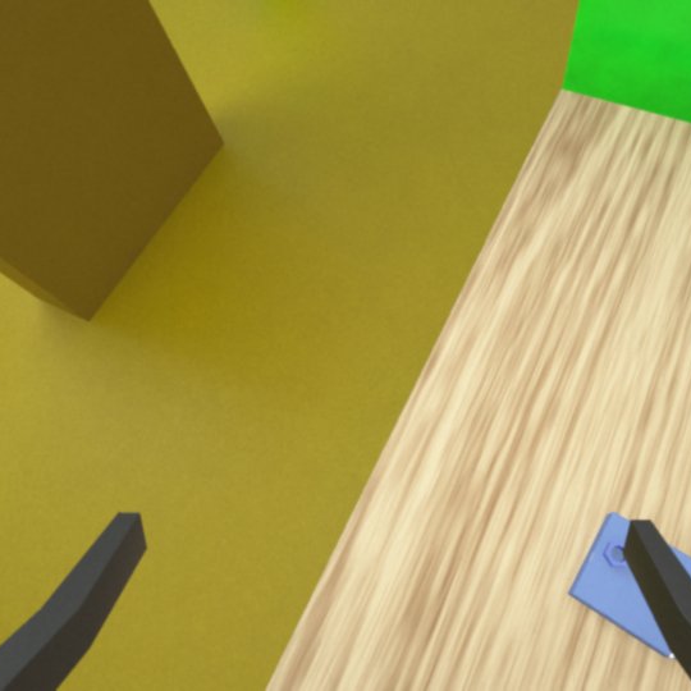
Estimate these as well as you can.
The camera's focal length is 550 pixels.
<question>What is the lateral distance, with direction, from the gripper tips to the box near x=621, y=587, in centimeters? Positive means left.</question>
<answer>-15.2</answer>
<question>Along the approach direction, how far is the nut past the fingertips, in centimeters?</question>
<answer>19.1</answer>
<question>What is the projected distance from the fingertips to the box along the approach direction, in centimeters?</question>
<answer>18.0</answer>
